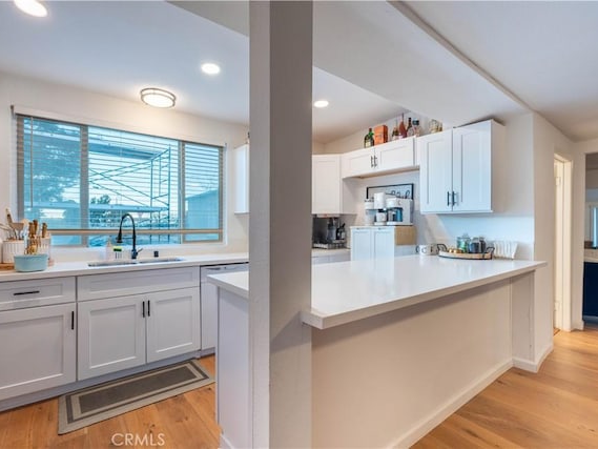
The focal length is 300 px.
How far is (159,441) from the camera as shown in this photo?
1662mm

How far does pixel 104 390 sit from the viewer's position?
7.03 feet

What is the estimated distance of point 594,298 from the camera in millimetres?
3929

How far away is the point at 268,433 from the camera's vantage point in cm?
102

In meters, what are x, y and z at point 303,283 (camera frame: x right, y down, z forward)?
(0.01, 0.22, 1.11)

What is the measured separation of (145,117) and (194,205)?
3.42 feet

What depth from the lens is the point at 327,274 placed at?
184cm

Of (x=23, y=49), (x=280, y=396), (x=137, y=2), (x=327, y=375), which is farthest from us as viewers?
(x=23, y=49)

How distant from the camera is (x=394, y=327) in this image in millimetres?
1553

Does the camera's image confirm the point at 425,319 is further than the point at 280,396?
Yes

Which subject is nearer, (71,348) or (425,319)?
(425,319)

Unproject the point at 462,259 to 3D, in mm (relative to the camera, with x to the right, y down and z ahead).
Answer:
(1429, 304, 2700)

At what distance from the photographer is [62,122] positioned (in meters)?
2.60

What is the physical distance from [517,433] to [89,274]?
2954 mm

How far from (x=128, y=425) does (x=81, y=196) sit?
6.63ft

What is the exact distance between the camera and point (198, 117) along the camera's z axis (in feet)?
11.0

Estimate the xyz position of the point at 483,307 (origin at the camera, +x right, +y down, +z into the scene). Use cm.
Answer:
(134, 60, 225)

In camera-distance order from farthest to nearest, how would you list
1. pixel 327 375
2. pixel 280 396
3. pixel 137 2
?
pixel 137 2 > pixel 327 375 > pixel 280 396

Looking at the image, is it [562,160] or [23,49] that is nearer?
[23,49]

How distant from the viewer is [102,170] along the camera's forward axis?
2.82m

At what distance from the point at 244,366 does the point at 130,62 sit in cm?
230

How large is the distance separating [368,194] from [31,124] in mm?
3588

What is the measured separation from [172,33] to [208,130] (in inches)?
62.0
